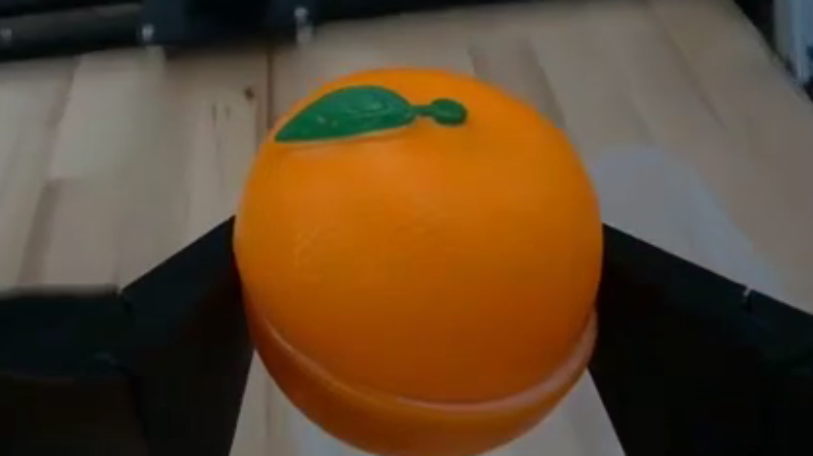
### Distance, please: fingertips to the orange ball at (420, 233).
About 1.4 in straight-line.

